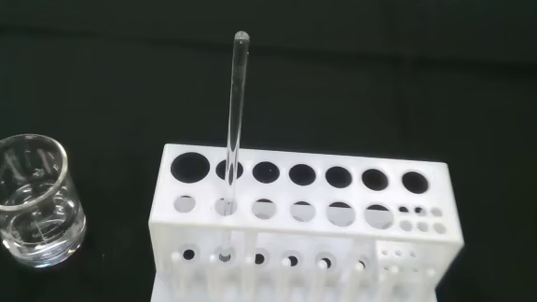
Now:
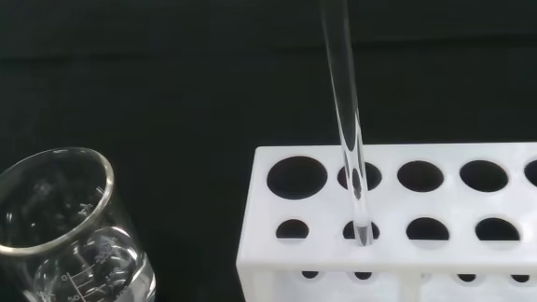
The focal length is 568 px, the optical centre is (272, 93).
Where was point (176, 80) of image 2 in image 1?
[100, 61]
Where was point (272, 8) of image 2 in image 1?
[182, 2]
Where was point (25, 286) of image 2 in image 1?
[2, 226]
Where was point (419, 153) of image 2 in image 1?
[268, 156]
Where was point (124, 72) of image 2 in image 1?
[55, 47]
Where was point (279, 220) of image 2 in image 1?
[177, 196]
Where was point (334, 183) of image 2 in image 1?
[213, 173]
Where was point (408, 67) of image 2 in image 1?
[280, 70]
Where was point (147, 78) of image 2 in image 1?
[75, 56]
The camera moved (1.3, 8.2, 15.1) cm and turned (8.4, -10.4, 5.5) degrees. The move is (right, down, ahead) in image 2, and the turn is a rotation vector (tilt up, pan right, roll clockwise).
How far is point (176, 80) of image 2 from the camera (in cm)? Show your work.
In image 1: (100, 61)
Lens distortion: small
Corrected for the turn = (100, 61) rotated by (-8.4, 10.4, -5.5) degrees = (209, 155)
Shift in y = 155 - 80 = 75 px
Pixels from centre = 155 - 93 = 62 px
Depth = (focal length * move down - pixels from centre * move ahead) / shift = (568 * 8.2 - 62 * 15.1) / 75 = (4657.6 - 936.2) / 75 = 3721.4 / 75 = 49.6 cm
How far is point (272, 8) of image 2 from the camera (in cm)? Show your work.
In image 1: (182, 2)
Lens distortion: small
Corrected for the turn = (182, 2) rotated by (-8.4, 10.4, -5.5) degrees = (282, 91)
Shift in y = 91 - 8 = 83 px
Pixels from centre = 91 - 93 = -2 px
Depth = (focal length * move down - pixels from centre * move ahead) / shift = (568 * 8.2 - (-2) * 15.1) / 83 = (4657.6 - (-30.2)) / 83 = 4687.8 / 83 = 56.5 cm
